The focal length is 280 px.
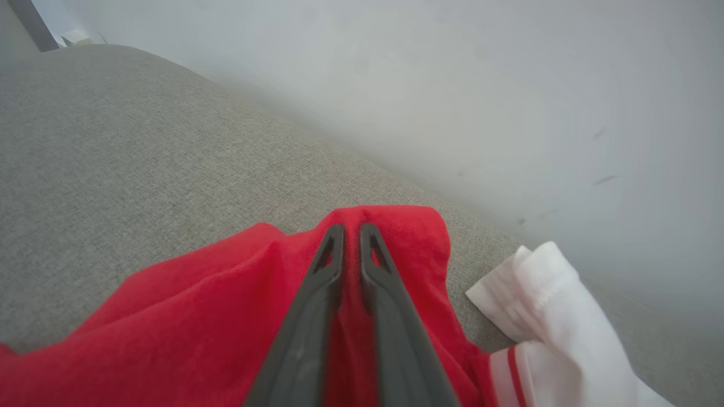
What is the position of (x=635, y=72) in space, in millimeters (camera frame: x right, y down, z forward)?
(188, -108, 180)

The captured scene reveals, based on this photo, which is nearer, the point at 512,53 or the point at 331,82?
the point at 512,53

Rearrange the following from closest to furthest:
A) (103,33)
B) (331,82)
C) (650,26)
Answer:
(650,26) < (331,82) < (103,33)

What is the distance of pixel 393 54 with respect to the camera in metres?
0.254

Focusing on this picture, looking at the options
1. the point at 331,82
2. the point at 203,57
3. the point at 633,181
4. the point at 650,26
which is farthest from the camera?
the point at 203,57

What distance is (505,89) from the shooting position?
22.7cm

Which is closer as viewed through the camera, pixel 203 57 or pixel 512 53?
pixel 512 53

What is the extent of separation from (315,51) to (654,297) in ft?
1.403

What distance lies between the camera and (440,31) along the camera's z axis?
225 mm

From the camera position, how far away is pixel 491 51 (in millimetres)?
216

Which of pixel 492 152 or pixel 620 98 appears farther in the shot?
pixel 492 152

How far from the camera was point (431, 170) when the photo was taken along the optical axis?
30.8 centimetres

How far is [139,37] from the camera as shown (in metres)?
0.417

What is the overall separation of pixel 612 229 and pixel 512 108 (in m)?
0.146

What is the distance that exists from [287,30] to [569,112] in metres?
0.285

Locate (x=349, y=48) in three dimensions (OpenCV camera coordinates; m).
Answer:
(-0.013, -0.178, 0.272)

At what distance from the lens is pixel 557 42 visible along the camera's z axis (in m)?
0.192

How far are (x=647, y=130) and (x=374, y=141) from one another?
0.779 feet

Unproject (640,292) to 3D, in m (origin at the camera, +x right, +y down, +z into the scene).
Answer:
(0.278, 0.065, 0.266)

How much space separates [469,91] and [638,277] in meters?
0.243

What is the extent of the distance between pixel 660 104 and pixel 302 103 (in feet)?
1.088

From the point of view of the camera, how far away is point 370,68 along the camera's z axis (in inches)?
10.74

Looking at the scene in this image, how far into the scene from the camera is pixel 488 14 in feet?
0.664
